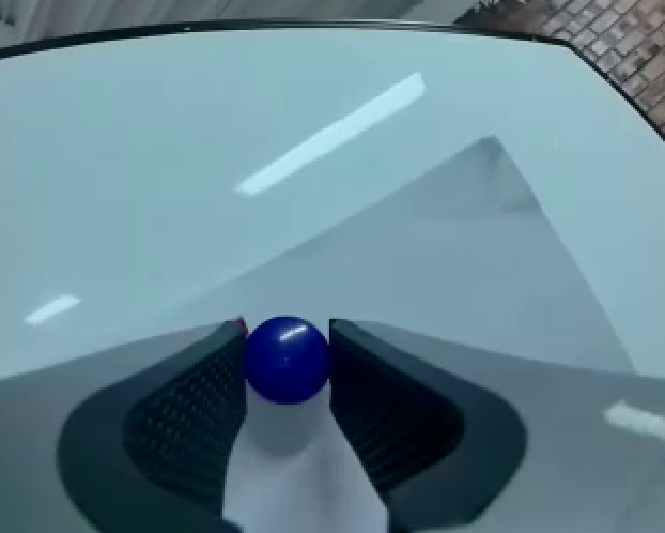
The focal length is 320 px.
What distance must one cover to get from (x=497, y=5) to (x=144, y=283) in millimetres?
1518

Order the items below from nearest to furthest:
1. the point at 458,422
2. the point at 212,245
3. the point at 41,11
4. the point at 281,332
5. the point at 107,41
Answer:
1. the point at 458,422
2. the point at 281,332
3. the point at 212,245
4. the point at 107,41
5. the point at 41,11

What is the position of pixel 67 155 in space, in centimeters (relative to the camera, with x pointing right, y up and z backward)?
(-13.8, 5.0, -12.8)

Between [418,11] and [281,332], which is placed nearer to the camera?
[281,332]

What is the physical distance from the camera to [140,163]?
136 millimetres

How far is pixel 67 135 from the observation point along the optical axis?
131mm

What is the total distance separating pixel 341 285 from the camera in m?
0.137

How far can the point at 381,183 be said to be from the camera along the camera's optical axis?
0.163 m

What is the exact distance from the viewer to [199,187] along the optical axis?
13.9 cm

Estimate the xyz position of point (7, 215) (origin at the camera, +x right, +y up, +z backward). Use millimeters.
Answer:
(-153, 13, -109)

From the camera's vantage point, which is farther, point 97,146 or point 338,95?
point 338,95

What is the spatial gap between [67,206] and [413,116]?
204mm

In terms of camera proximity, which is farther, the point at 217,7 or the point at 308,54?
the point at 217,7

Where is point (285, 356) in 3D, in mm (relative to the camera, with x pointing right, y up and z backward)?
(-14, -29, -106)

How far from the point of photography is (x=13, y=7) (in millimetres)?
664

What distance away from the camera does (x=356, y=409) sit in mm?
101

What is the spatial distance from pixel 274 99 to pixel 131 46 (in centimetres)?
12.5

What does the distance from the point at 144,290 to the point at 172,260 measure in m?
0.016

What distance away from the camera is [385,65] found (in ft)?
0.688

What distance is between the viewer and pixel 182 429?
75 millimetres

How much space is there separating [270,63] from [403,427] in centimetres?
21.3

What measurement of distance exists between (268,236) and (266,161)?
0.042 metres

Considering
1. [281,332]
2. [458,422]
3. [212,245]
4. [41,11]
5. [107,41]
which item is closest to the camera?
[458,422]
